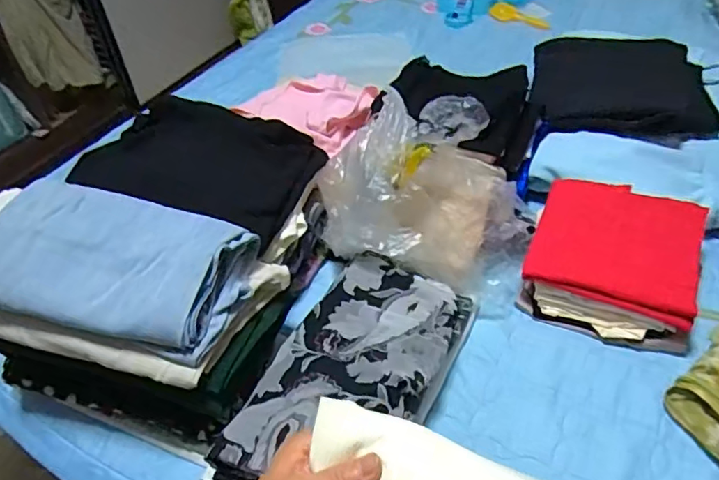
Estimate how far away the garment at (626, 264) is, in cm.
70.6
